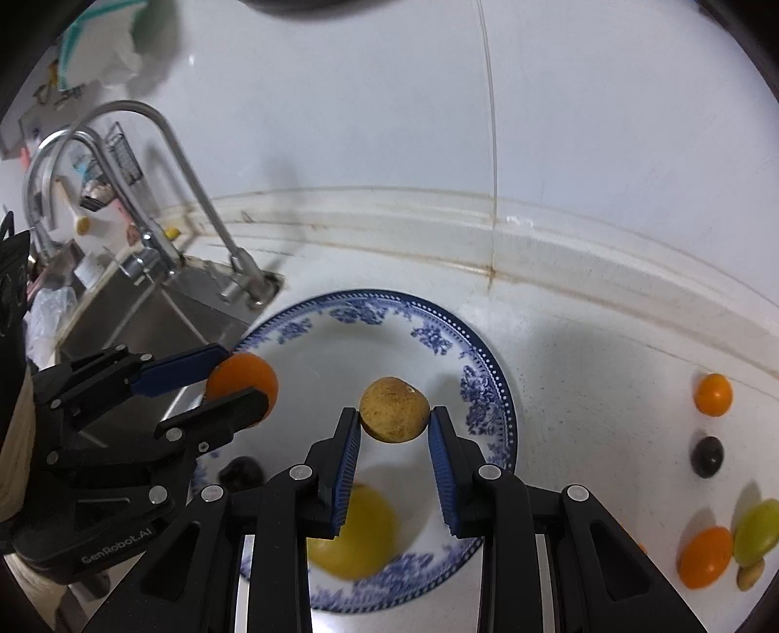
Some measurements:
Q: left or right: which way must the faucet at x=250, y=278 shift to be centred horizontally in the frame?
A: Right.
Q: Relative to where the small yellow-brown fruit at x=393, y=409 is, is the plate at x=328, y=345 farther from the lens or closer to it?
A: Farther.
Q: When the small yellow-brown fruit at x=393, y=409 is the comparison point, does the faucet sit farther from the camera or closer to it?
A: Farther.
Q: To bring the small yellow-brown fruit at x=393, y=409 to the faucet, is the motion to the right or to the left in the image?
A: Left.
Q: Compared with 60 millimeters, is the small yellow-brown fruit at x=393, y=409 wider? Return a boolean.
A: False
